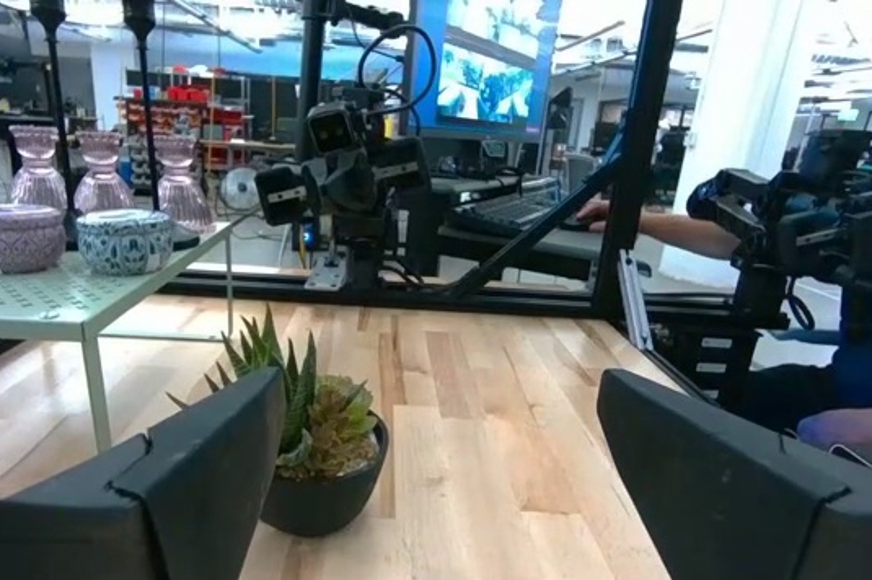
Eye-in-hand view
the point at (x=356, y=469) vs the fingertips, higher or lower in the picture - lower
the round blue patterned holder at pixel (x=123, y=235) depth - 0.392 m
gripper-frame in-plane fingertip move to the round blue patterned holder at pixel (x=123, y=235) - 0.216 m to the left, 0.035 m down
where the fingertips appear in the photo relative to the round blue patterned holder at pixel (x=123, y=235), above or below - below
